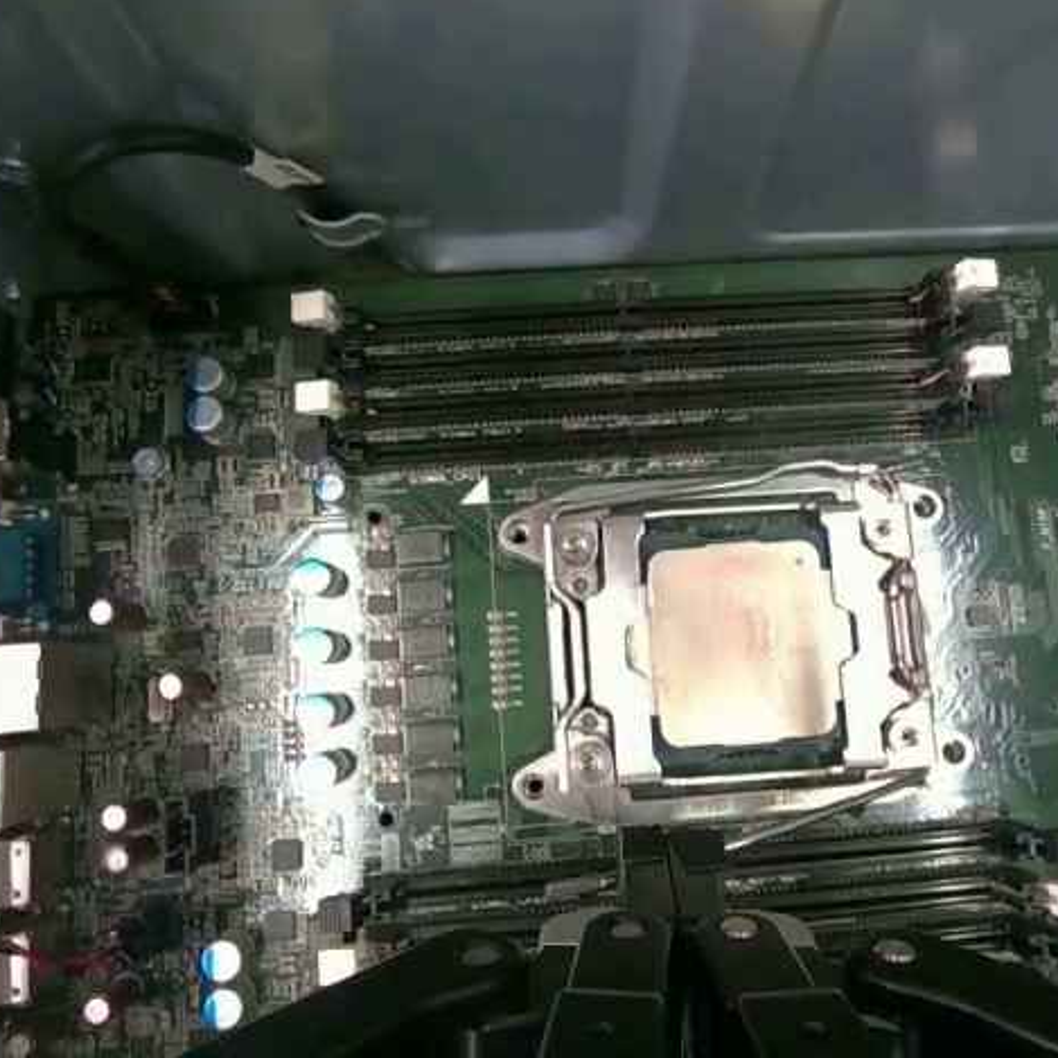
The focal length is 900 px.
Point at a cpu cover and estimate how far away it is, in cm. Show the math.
Location: (583, 630)
Edge pixels: (552, 653), (924, 636)
Size in pixels = sqrt((924 - 552)^2 + (653 - 636)^2) = 372 px
True size: about 8.2 cm
Depth = focal length * true size / size in pixels = 900 * 8.2 / 372 = 19.8 cm
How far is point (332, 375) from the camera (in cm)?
19.5
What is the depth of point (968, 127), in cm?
17.0
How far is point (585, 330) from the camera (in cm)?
21.0
